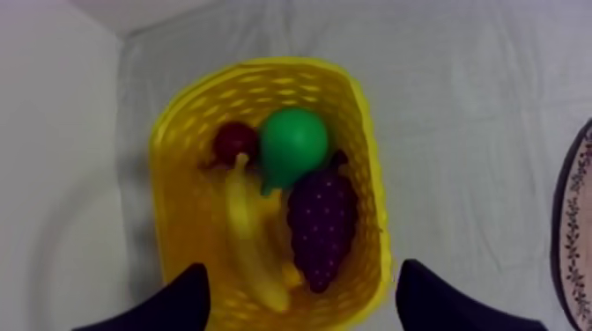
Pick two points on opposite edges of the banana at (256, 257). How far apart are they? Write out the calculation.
Real span: about 15.0 cm
Opposite edges: (230, 171), (273, 310)
Span in pixels = sqrt((273 - 230)^2 + (310 - 171)^2) = 145 px
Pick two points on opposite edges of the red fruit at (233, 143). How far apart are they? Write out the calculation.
Real span: about 4.5 cm
Opposite edges: (213, 143), (257, 143)
Span in pixels = 257 - 213 = 44 px
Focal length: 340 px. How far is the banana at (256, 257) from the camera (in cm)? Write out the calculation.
Distance from the camera = focal length * real span / span in pixels = 340 * 15.0 / 145 = 35.2 cm
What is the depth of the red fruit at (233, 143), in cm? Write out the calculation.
Distance from the camera = focal length * real span / span in pixels = 340 * 4.5 / 44 = 34.8 cm
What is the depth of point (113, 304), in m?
0.347
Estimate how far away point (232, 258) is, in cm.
34.0
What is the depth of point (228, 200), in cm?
35.1
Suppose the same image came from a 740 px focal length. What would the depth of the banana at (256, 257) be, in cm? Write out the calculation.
Distance from the camera = focal length * real span / span in pixels = 740 * 15.0 / 145 = 76.6 cm
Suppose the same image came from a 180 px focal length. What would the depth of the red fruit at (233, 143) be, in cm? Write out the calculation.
Distance from the camera = focal length * real span / span in pixels = 180 * 4.5 / 44 = 18.4 cm
